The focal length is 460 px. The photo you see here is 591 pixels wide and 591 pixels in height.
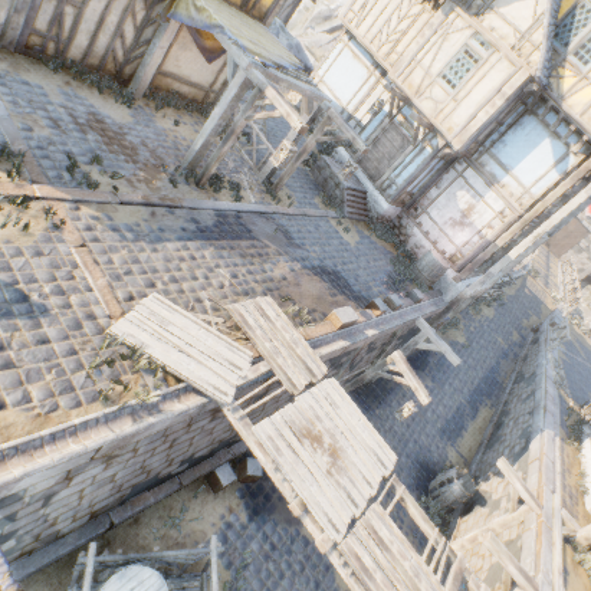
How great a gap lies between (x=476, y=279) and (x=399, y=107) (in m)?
7.10

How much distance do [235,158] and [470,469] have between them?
1305 cm

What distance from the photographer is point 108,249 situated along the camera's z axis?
818 centimetres

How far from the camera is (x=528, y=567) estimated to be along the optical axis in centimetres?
942

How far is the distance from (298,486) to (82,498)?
3.18 m

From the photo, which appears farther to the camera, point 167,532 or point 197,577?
point 167,532

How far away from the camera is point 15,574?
715cm

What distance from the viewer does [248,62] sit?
9.64 meters

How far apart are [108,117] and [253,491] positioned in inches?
357

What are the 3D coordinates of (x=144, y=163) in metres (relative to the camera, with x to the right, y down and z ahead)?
(-3.26, -2.93, 10.54)

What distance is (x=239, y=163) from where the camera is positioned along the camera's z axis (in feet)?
44.3

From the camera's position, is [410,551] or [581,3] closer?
[410,551]

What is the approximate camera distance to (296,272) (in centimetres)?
1142

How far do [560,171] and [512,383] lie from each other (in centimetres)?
1036

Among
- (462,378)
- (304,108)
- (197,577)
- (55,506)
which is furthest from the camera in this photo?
(462,378)

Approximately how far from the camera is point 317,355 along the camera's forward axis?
9.17m

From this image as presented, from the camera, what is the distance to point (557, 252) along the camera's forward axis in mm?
44277

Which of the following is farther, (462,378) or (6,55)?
(462,378)

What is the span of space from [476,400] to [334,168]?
1113cm

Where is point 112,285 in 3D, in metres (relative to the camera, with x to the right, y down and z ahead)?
(-2.86, -0.17, 7.72)

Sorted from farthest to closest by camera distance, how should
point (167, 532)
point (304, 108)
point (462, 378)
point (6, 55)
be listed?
point (462, 378) > point (304, 108) > point (6, 55) > point (167, 532)

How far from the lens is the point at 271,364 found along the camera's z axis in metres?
8.30

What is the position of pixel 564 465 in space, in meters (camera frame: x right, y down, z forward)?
(8.37, 5.27, 13.52)
